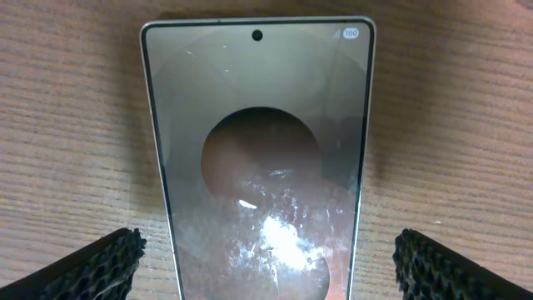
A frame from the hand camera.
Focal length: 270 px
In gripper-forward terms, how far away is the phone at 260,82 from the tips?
2.2 cm

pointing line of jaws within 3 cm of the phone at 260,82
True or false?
false

